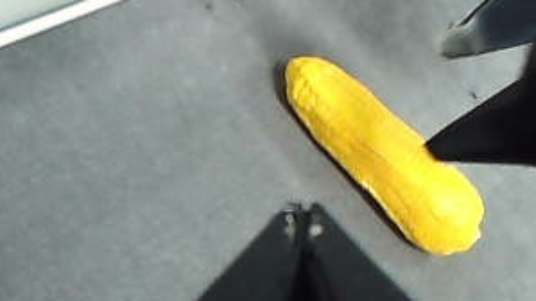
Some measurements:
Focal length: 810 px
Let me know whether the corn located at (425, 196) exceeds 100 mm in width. No.
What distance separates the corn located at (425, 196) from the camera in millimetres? 415 mm.
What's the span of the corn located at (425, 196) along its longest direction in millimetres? 135 mm.
